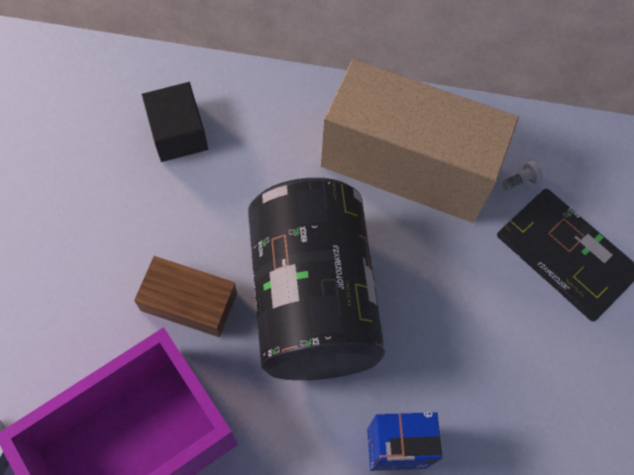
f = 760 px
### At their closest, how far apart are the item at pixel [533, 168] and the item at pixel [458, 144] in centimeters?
0.9

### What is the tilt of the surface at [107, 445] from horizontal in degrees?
0

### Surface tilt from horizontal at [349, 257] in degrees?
33

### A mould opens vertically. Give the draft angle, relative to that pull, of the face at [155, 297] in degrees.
90

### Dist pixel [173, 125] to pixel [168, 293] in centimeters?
12.0

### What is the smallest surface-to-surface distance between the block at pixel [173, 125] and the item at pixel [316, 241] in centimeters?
7.1

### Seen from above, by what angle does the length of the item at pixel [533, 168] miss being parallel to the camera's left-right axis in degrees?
28

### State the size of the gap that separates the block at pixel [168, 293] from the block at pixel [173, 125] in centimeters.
8.0

